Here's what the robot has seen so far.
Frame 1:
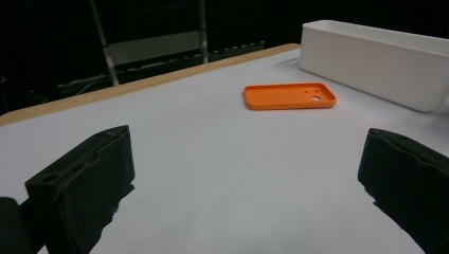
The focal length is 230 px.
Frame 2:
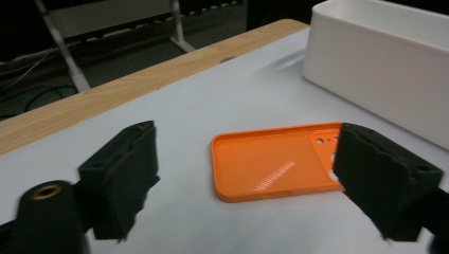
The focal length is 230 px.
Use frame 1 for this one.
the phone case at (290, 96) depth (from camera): 416 mm
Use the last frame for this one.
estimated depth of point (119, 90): 352 mm
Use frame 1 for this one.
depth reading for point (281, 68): 537 mm
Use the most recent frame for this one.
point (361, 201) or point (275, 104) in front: Point (361, 201)
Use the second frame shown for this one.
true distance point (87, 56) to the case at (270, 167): 1841 mm
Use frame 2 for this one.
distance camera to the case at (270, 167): 223 mm
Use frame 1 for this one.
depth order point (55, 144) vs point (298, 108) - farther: Point (298, 108)
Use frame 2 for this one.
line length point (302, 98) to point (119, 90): 270 mm
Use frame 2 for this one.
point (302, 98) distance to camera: 304 mm
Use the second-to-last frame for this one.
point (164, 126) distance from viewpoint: 346 mm
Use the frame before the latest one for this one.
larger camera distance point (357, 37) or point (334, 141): Point (357, 37)
